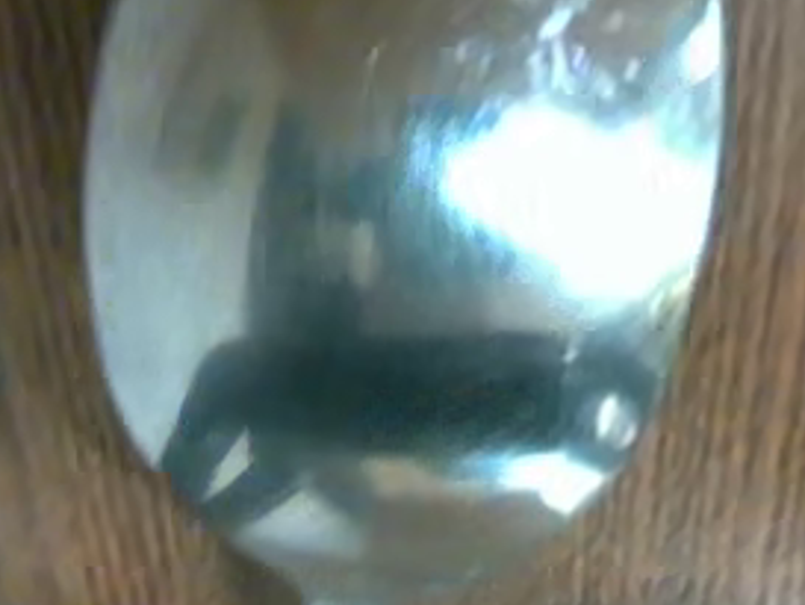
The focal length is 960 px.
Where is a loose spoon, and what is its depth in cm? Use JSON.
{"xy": [402, 255], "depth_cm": 7.0}
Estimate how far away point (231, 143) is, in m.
0.07
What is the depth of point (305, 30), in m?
0.07
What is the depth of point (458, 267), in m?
0.07
